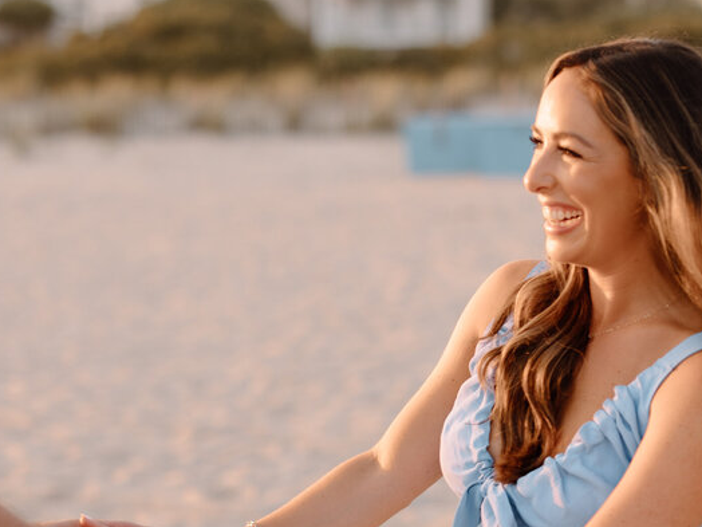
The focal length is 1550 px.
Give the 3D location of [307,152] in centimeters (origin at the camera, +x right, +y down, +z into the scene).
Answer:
(-63, -162, 2305)

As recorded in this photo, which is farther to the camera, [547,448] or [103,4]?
[103,4]

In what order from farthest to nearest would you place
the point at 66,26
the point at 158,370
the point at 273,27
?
1. the point at 66,26
2. the point at 273,27
3. the point at 158,370

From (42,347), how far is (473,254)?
449 cm

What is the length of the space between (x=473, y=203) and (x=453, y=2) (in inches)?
1806

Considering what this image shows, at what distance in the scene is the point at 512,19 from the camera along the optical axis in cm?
6342

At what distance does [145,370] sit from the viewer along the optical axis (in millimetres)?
8713

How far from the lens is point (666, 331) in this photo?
2167mm

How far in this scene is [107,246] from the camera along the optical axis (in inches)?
551

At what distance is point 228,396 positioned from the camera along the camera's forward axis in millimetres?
8050

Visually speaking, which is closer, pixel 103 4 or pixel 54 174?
pixel 54 174

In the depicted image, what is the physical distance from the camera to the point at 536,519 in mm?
2119

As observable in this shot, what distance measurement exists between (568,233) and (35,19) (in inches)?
2187

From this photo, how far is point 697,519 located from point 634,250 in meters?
0.42

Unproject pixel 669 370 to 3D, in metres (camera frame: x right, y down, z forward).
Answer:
(0.43, 0.15, 2.08)

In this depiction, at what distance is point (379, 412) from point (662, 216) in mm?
5458

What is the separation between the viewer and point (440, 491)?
6342 millimetres

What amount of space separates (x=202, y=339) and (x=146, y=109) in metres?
16.2

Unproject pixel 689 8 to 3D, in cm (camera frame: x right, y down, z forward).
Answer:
(946, -713, 4333)

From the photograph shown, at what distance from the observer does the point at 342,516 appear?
255cm

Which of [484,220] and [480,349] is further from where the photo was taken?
[484,220]

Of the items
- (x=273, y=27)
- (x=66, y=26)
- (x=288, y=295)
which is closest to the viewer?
(x=288, y=295)

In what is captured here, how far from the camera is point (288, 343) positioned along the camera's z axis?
943 cm
